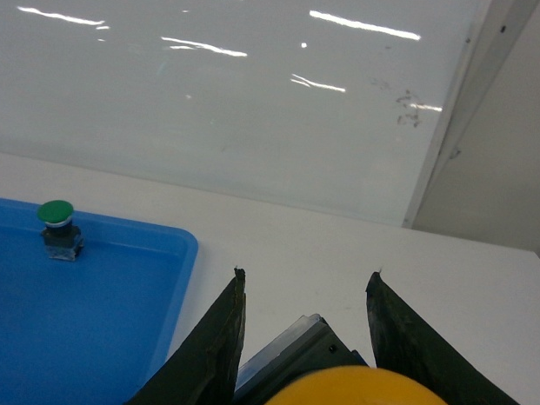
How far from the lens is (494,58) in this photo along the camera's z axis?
0.53 m

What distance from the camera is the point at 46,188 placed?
0.56m

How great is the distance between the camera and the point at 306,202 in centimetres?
66.2

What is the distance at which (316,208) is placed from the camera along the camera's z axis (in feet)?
2.17

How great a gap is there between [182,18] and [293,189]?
1.113ft

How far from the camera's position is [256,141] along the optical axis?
0.62 metres

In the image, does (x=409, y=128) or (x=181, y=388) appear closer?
(x=181, y=388)

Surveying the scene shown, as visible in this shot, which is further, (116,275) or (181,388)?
(116,275)

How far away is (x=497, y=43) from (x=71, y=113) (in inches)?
27.45

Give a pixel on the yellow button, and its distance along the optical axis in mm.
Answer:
(354,389), 61 mm

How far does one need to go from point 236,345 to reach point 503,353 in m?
0.55

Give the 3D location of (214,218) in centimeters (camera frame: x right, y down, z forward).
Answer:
(-9.2, 2.7, 57.8)

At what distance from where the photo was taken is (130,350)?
0.38 meters

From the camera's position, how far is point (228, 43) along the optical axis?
1.865ft

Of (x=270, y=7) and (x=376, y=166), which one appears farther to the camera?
(x=376, y=166)

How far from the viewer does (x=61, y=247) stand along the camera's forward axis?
437 mm

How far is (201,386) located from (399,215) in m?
0.66

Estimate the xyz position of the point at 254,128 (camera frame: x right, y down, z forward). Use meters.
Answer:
(-0.027, -0.130, 0.616)
